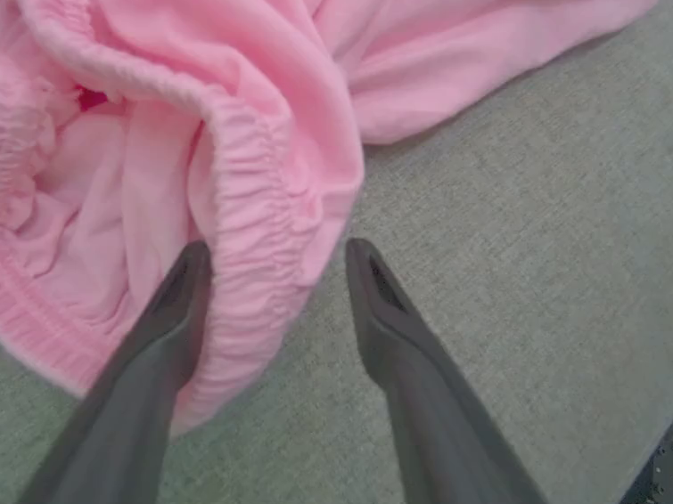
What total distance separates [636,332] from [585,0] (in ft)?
0.44

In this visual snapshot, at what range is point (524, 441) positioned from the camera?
0.15 m

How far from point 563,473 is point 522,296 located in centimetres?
5.5

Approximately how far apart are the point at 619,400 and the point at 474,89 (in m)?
0.12

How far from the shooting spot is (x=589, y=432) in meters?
0.16

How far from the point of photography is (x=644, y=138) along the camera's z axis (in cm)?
19.5

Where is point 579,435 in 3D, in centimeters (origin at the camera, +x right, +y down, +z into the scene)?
(7.6, 5.8, 15.5)

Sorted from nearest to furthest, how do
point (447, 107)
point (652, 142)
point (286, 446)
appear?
point (286, 446)
point (447, 107)
point (652, 142)

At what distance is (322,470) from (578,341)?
0.10 m

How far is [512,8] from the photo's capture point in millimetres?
180

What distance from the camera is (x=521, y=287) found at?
6.39 inches

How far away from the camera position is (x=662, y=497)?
0.36 m

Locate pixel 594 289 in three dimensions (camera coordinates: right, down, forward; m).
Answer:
(0.090, 0.013, 0.172)

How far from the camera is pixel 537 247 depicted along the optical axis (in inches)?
6.59

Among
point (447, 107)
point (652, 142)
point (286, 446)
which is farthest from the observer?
point (652, 142)

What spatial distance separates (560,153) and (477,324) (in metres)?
0.08

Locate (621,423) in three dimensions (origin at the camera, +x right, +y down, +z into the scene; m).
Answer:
(0.093, 0.056, 0.163)

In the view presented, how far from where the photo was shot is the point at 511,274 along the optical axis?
0.531ft

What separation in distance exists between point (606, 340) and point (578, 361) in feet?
0.05

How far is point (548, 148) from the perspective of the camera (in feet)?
0.59

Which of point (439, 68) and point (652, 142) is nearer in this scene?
point (439, 68)

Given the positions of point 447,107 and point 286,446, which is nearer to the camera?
point 286,446
